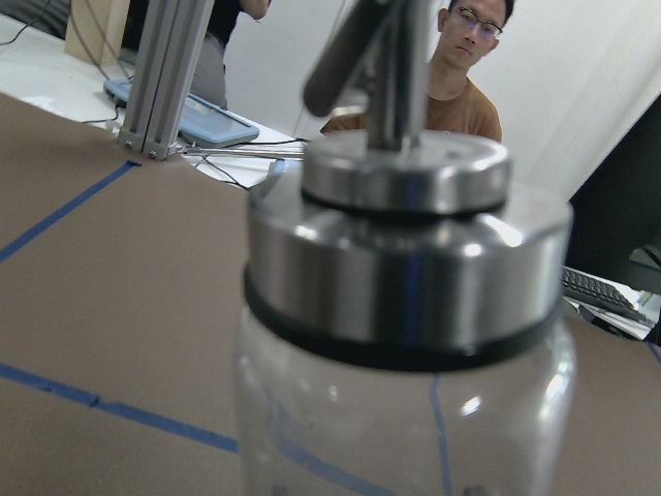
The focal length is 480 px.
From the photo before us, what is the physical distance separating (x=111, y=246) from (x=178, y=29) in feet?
0.887

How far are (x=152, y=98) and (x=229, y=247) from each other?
207 mm

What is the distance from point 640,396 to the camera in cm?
53.7

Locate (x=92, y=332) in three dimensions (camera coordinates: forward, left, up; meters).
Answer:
(0.377, 0.189, -0.068)

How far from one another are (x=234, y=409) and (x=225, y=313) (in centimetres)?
11.5

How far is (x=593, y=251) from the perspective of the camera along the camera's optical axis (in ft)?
2.703

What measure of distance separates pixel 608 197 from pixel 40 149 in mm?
859

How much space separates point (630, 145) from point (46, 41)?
1325 mm

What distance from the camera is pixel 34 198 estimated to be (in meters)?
0.521

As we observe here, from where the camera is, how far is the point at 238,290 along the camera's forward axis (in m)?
0.485

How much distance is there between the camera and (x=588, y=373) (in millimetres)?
547

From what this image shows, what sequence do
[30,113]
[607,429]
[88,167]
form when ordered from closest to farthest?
[607,429]
[88,167]
[30,113]

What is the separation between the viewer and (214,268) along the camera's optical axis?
0.508m

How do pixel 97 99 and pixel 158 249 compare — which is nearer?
pixel 158 249

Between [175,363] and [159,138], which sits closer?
[175,363]

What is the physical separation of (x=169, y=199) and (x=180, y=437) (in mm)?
362

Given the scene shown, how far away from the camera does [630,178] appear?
30.50 inches

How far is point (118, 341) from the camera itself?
0.376 meters

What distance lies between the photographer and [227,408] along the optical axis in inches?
13.83

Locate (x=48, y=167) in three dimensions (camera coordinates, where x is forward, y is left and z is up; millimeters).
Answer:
(586, 349, 97)

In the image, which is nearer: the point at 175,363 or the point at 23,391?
the point at 23,391

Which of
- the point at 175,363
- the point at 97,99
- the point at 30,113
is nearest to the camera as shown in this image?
the point at 175,363

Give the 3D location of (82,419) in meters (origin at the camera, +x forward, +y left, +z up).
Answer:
(0.309, 0.162, -0.112)
